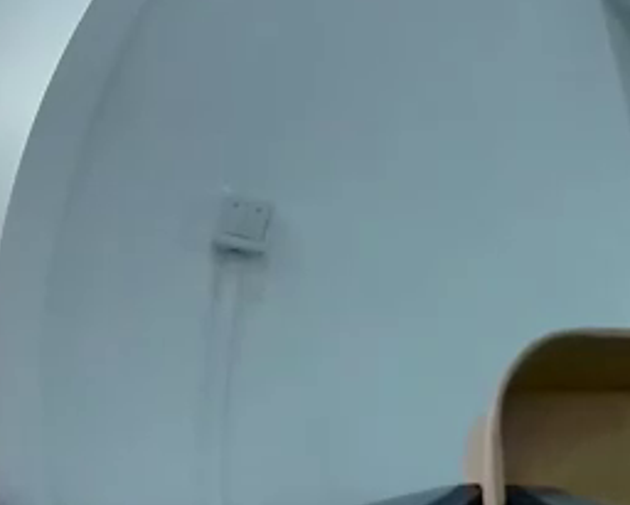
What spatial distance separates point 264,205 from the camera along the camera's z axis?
61.1cm

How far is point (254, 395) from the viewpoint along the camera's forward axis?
1.958 ft

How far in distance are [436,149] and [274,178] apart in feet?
1.036

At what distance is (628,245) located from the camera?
0.824 m

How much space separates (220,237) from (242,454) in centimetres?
33.6

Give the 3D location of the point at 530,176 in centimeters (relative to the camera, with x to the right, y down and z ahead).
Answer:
(47.7, -19.4, 75.6)

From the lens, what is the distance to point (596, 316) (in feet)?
2.499

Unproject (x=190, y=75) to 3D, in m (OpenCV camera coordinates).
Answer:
(-0.214, -0.282, 0.626)

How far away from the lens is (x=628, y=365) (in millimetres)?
103

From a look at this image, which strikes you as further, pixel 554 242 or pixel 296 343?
pixel 554 242

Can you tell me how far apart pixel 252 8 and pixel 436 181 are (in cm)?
46.4

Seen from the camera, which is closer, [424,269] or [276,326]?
[276,326]

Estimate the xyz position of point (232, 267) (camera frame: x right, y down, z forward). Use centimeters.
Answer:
(-12.7, 2.2, 61.5)

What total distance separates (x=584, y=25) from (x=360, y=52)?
2.602 ft

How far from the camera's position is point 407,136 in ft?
2.287

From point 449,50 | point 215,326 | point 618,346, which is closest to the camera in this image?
point 618,346

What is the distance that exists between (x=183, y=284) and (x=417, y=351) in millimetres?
407

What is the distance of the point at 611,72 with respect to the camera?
879 millimetres

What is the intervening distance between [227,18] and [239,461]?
0.725 meters

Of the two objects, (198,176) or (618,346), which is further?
(198,176)

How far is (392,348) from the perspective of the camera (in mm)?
647

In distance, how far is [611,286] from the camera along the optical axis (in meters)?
0.786

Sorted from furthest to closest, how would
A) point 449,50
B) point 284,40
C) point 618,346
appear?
point 449,50
point 284,40
point 618,346
